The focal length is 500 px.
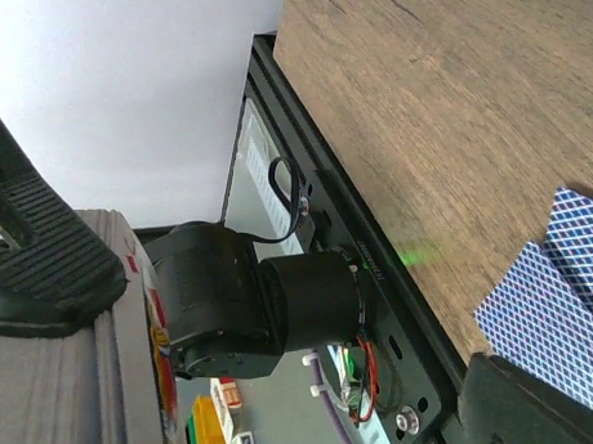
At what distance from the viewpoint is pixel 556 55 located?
20.0 cm

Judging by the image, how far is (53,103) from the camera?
1.671ft

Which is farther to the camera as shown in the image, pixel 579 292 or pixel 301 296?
pixel 301 296

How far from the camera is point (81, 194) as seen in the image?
61.4cm

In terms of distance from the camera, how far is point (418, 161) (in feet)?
0.938

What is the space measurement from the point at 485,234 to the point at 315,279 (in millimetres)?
108

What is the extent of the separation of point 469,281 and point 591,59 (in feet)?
0.376

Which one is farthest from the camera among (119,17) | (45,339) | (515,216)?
(119,17)

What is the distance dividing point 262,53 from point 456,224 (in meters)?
0.320

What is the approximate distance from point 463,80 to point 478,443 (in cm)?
19.6

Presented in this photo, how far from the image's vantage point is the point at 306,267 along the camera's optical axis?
320 millimetres

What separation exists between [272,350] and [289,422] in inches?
10.07

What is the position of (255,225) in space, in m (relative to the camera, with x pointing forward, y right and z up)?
(0.562, -0.046, -0.004)

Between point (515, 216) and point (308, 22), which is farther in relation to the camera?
point (308, 22)

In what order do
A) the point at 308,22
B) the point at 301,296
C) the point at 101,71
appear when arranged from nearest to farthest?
the point at 301,296, the point at 308,22, the point at 101,71

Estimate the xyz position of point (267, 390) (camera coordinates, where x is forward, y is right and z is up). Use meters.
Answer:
(0.566, -0.033, -0.188)

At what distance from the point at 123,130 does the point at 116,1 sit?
0.504ft

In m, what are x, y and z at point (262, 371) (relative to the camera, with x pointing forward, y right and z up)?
(0.304, -0.021, -0.089)

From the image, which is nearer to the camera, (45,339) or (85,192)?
(45,339)

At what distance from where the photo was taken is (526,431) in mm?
77

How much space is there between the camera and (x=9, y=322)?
6.5 centimetres

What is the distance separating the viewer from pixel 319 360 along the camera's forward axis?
41.9cm

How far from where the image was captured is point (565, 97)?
199mm
